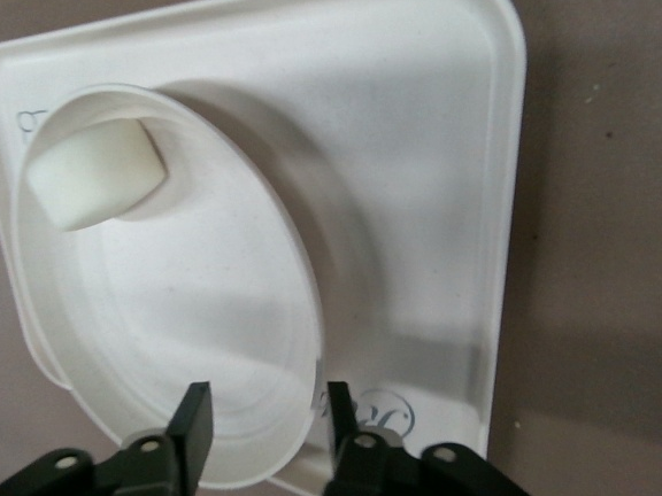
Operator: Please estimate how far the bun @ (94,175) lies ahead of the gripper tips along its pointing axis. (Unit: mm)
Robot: Around 46 mm forward.
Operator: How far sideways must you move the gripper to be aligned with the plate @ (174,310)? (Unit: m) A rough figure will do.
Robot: 0.06 m left, roughly.
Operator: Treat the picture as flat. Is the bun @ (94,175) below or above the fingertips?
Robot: The bun @ (94,175) appears above the fingertips in the picture.
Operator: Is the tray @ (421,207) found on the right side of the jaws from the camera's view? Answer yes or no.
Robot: Yes
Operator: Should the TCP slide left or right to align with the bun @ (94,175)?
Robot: Left, no doubt.
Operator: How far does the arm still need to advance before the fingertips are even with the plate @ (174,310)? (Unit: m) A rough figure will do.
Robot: 0.08 m more.
